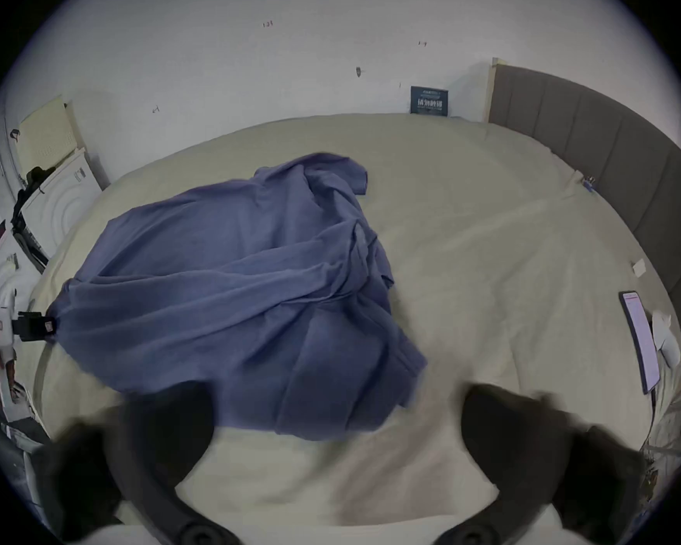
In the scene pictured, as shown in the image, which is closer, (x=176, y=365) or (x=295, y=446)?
(x=295, y=446)

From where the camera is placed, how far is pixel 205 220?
1.052ft

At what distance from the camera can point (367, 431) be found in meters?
0.13

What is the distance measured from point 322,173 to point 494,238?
0.26 metres

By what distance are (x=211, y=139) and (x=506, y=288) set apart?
1.21m

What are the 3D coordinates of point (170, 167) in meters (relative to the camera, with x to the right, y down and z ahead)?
(-0.604, -0.375, 0.571)

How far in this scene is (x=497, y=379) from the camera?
12.6cm

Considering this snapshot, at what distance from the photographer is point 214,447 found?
0.11 metres

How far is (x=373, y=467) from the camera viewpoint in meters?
0.10

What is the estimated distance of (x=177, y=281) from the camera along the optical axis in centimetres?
22.6

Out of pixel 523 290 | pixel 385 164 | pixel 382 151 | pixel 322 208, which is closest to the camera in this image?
pixel 523 290

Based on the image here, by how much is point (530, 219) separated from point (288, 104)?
3.184 ft

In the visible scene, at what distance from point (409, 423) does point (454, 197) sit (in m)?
0.28

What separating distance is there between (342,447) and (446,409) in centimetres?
7.5

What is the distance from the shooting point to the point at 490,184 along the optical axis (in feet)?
0.94

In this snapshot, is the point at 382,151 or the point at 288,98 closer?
the point at 382,151

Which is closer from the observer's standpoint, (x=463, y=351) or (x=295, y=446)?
(x=295, y=446)

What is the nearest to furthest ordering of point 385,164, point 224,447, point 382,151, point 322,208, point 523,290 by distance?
1. point 224,447
2. point 523,290
3. point 322,208
4. point 385,164
5. point 382,151

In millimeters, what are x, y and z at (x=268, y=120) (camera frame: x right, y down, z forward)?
(-319, -679, 798)

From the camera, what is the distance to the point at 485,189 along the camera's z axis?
27.8 centimetres

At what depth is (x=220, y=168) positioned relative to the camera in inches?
16.66

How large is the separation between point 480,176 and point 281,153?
400 mm

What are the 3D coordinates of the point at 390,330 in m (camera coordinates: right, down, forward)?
(0.042, 0.049, 0.176)
